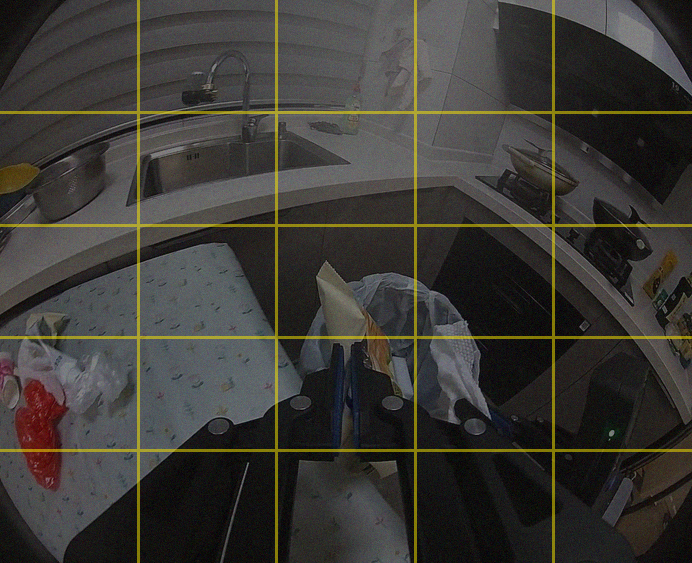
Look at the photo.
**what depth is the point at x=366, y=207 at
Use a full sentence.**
Looking through the camera, the point at x=366, y=207 is about 692 millimetres away.

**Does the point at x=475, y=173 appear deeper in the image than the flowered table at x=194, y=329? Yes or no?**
yes

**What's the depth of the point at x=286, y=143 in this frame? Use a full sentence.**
From the lens, the point at x=286, y=143 is about 845 millimetres away.

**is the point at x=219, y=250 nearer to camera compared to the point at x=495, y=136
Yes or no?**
yes

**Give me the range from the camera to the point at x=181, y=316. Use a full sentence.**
The point at x=181, y=316 has a depth from the camera of 323 millimetres.

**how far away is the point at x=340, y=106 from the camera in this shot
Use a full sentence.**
From the lens, the point at x=340, y=106 is about 1053 millimetres away.

